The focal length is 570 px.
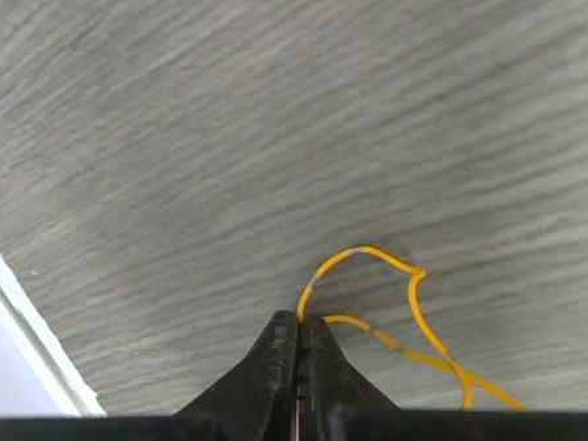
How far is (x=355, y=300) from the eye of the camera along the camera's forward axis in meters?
0.142

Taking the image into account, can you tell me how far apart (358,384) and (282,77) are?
0.070 m

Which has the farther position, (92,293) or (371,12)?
(92,293)

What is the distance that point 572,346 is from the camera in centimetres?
12.4

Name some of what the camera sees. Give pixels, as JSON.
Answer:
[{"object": "yellow cable", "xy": [413, 304]}]

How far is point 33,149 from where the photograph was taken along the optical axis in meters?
0.168

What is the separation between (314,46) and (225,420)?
0.262 ft

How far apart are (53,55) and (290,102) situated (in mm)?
68

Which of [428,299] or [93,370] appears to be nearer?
[428,299]

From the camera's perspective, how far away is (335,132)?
12.8cm

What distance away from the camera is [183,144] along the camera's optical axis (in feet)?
0.477

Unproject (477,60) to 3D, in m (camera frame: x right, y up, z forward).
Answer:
(0.036, 0.031, 0.111)

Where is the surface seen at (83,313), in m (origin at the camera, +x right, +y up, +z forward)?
(-0.070, -0.031, 0.187)

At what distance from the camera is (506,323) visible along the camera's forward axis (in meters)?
0.128

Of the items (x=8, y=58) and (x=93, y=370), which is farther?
(x=93, y=370)

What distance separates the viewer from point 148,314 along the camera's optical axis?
0.573ft

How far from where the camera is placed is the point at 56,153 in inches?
6.47

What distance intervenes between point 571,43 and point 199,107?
82 mm
